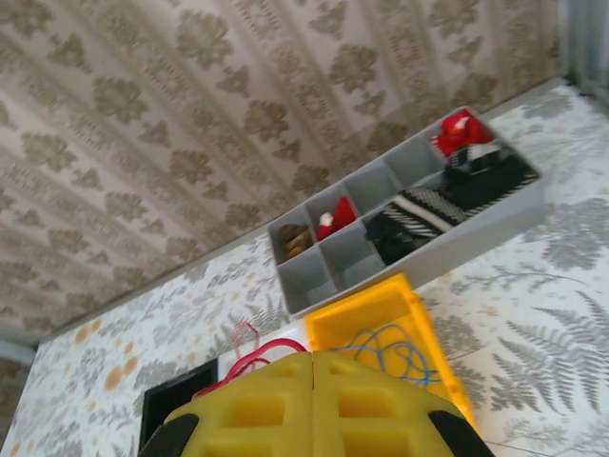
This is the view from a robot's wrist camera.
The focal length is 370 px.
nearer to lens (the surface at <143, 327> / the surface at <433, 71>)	surface at <433, 71>
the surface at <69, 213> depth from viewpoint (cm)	61
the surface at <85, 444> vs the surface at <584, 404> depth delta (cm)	27
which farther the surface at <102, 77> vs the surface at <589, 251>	surface at <102, 77>
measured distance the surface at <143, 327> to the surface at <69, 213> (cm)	23
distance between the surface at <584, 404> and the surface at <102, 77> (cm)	62
